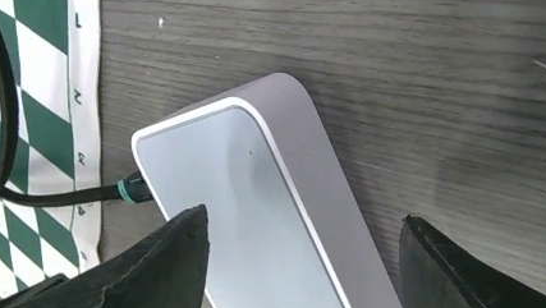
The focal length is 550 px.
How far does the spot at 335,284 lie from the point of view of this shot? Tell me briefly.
Somewhere near 16.5 centimetres.
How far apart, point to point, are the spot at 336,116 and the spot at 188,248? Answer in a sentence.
The distance is about 6.3 centimetres.
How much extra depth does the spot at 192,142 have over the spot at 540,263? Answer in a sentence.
Depth difference is 3.2 centimetres.
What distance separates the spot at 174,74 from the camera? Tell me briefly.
Looks like 20.4 centimetres.
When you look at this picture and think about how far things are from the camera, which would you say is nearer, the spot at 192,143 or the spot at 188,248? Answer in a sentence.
The spot at 188,248 is the nearer one.
